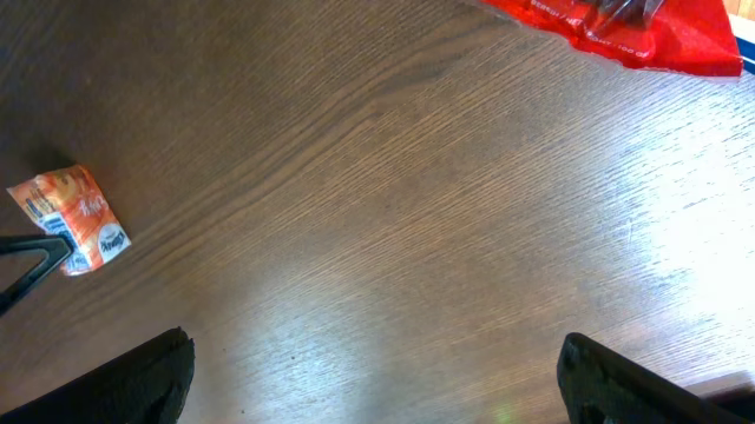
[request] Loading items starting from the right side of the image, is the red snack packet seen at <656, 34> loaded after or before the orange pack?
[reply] Before.
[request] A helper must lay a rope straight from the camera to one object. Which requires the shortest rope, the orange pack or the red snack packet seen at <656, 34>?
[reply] The red snack packet.
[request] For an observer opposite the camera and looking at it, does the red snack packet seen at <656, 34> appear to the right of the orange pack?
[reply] No.
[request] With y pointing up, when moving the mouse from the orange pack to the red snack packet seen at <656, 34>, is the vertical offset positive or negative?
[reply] Positive.
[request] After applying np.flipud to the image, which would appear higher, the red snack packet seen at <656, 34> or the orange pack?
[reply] The orange pack.
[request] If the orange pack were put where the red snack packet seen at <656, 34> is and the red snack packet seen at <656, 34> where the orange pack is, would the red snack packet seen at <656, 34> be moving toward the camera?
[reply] No.
